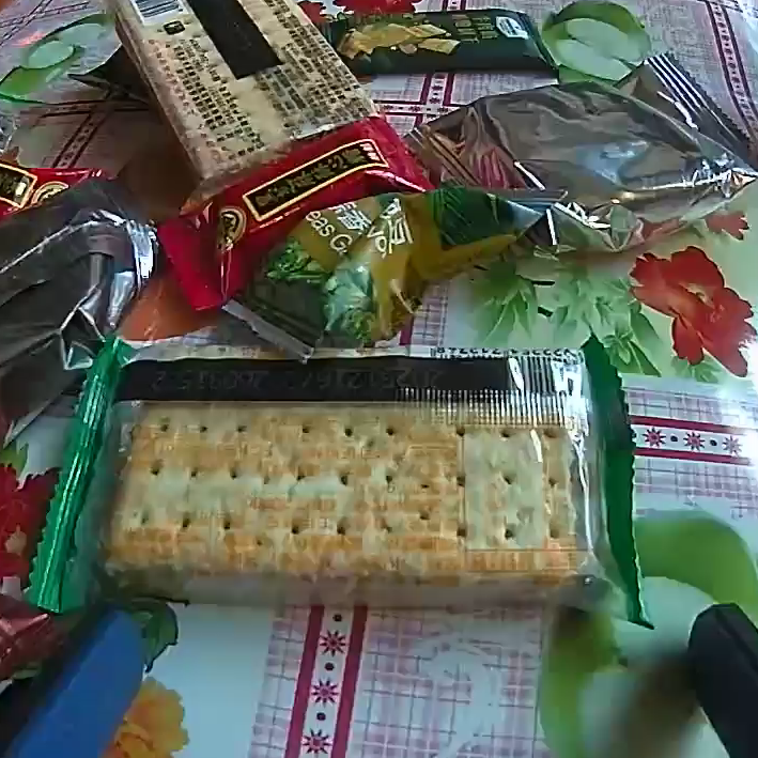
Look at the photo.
| the dark red snack packet at x=217, y=245–the green packet at x=347, y=278 distance | 5.3 centimeters |
| length (the green packet at x=347, y=278) | 5.2 centimeters |
| far object the dark red snack packet at x=217, y=245 vs the green packet at x=347, y=278 | The dark red snack packet |
